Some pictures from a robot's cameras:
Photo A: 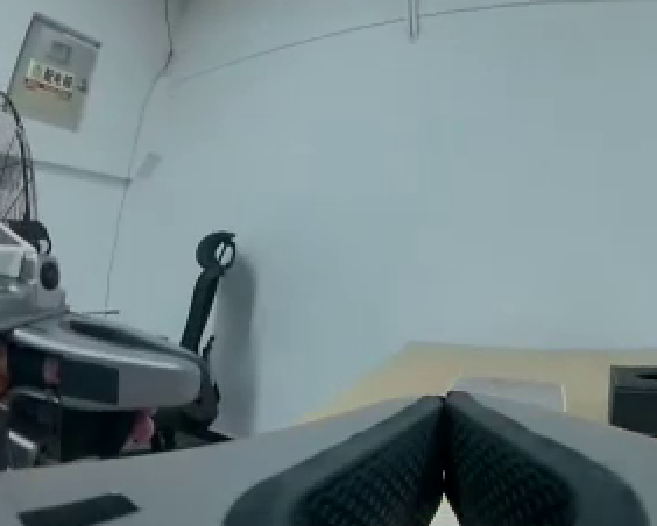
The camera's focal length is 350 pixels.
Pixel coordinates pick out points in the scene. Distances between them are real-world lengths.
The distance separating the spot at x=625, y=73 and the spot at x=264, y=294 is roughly 179.0 cm.
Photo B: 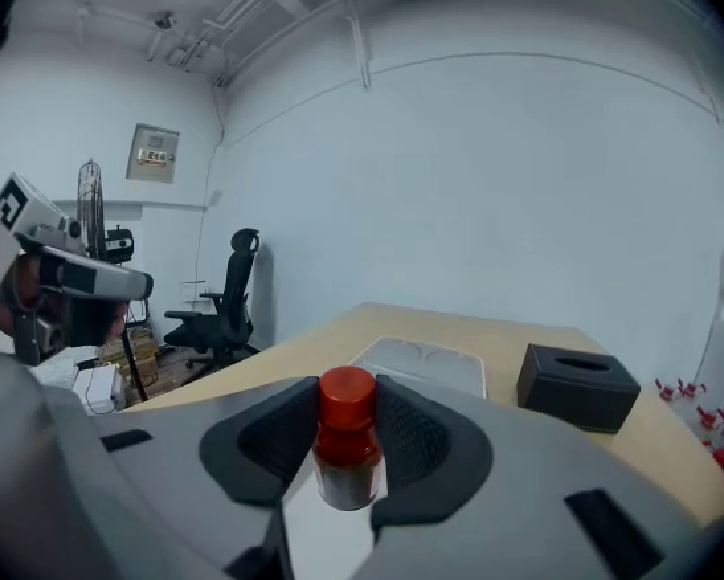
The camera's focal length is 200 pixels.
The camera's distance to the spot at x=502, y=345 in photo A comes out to 113.2 cm.
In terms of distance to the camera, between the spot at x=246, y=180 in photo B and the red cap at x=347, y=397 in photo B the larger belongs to the spot at x=246, y=180 in photo B.
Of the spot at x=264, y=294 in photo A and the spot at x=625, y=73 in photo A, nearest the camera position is the spot at x=625, y=73 in photo A.
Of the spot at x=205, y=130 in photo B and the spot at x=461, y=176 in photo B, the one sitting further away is the spot at x=205, y=130 in photo B.
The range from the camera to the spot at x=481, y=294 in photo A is 117.1 cm.
